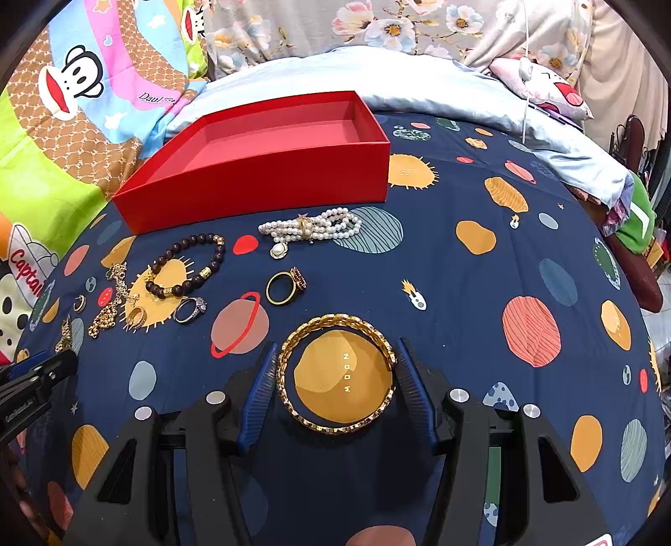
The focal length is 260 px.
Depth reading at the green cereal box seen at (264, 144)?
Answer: I can't spot any green cereal box.
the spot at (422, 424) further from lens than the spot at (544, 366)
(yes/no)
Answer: no
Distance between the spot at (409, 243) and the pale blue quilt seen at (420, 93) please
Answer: From the spot at (409, 243) to the pale blue quilt seen at (420, 93) it is 15.5 inches.
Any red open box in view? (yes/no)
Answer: yes
